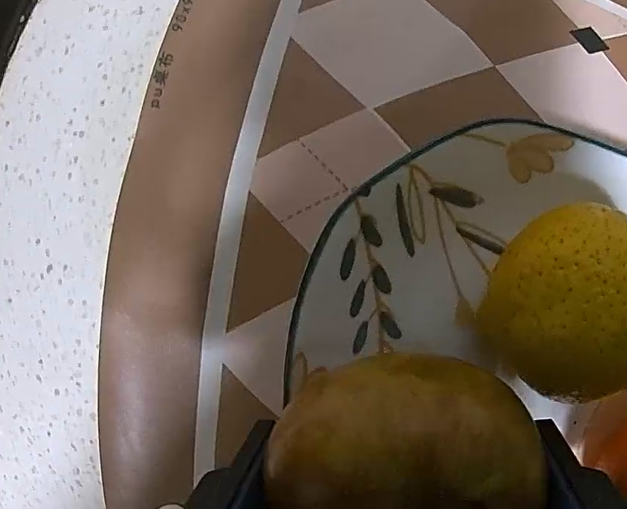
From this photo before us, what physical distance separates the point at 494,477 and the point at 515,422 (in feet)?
0.045

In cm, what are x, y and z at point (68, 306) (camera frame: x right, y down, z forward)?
(-9.7, 1.7, 15.6)

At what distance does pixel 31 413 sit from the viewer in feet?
0.514

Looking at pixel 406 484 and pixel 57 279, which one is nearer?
pixel 406 484

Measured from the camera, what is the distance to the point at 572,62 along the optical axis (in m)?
0.146

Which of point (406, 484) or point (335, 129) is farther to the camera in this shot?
point (335, 129)

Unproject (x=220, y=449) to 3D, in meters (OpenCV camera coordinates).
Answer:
(-0.037, 0.070, 0.151)

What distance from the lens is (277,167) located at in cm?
15.2

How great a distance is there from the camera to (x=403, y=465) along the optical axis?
0.256 feet

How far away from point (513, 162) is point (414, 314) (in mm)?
58

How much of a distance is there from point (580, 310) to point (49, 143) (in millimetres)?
196

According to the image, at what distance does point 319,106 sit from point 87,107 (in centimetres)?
9.4

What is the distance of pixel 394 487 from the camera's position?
7.7cm

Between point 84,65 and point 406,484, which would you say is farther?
point 84,65

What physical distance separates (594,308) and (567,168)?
0.057 meters

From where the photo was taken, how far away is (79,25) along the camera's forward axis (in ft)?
0.522

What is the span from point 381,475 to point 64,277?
141mm

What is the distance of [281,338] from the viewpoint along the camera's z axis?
15.0 centimetres

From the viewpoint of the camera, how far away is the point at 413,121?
149 millimetres

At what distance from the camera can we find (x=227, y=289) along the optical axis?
0.152 m

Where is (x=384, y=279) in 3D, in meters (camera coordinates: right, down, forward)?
(0.021, 0.008, 0.135)
